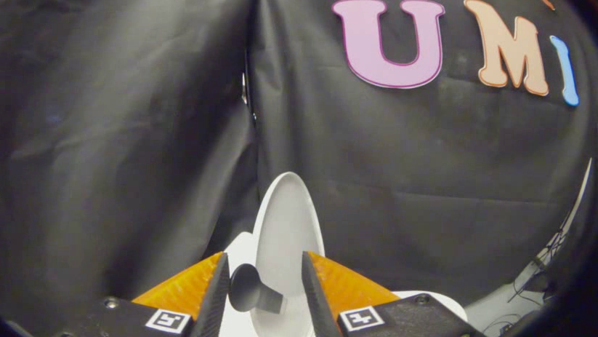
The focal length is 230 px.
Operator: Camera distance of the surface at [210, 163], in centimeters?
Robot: 52.2 centimeters
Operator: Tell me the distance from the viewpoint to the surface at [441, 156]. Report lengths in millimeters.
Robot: 556 millimeters
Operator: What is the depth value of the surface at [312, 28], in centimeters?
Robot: 55.4 centimeters
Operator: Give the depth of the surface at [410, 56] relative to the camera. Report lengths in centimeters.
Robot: 50.8 centimeters
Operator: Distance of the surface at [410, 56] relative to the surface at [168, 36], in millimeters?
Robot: 593 millimeters
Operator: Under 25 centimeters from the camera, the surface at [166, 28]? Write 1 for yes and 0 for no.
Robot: 0
